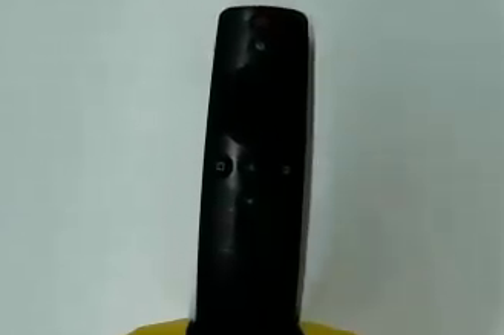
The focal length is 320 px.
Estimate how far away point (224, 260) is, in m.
0.108
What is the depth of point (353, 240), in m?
0.123
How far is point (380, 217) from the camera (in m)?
0.124
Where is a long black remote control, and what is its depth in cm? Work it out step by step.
Location: (256, 149)
Edges: (203, 191), (304, 197)
Apparent size = √((304 - 203)² + (197 - 191)²) = 101 px
Real size ≈ 3.5 cm
Depth = focal length · real size / apparent size = 320 · 3.5 / 101 = 11.1 cm
